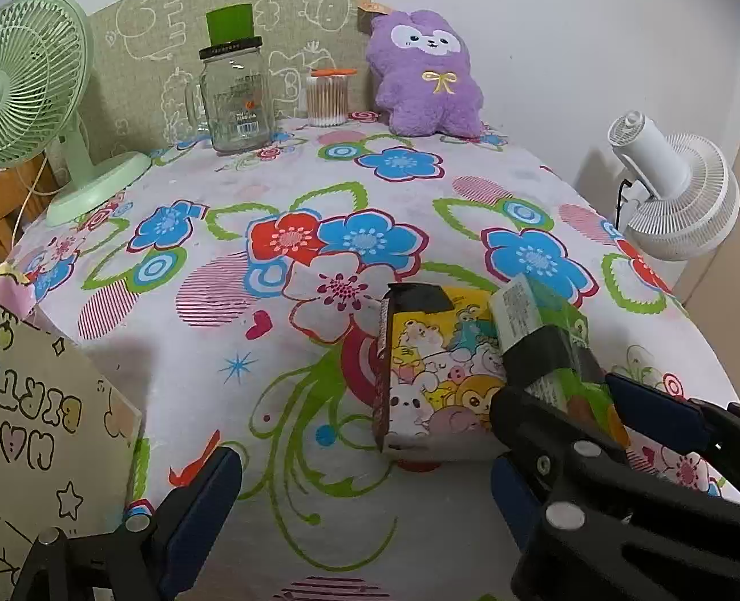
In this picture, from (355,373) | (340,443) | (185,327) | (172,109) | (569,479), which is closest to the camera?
(569,479)

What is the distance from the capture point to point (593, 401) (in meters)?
0.103

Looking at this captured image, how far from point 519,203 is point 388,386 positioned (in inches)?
8.76

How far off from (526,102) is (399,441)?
2.074 ft

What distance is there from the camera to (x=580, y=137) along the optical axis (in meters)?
0.560

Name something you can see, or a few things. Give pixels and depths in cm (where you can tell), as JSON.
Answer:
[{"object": "cream gift bag", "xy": [2, 442]}, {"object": "flowered tablecloth", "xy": [304, 300], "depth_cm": 18.4}]

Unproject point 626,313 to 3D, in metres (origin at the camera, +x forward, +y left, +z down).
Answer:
(0.181, -0.163, 0.002)

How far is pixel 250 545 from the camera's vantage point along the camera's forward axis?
0.096m

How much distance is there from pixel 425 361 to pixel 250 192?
23.3cm

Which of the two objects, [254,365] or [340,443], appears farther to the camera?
[254,365]

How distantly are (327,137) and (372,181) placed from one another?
145mm

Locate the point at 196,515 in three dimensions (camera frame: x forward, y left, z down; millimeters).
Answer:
(68, 44, 52)

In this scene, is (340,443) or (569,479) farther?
(340,443)

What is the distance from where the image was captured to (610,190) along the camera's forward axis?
656mm

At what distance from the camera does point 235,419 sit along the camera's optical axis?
13.4cm

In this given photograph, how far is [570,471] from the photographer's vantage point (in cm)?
6.0

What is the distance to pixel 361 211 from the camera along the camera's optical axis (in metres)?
0.251

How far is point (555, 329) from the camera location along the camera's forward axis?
112 mm
